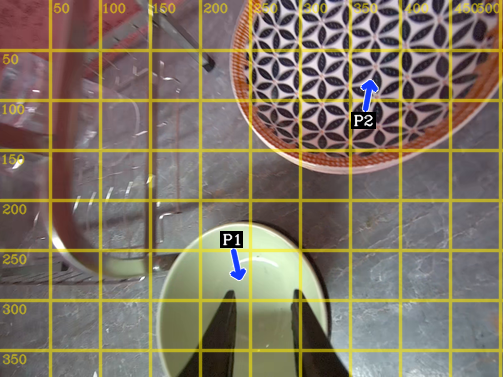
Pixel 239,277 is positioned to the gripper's left.
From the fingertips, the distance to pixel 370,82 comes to 187 millimeters.
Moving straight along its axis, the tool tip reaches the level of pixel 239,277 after 68 millimeters.
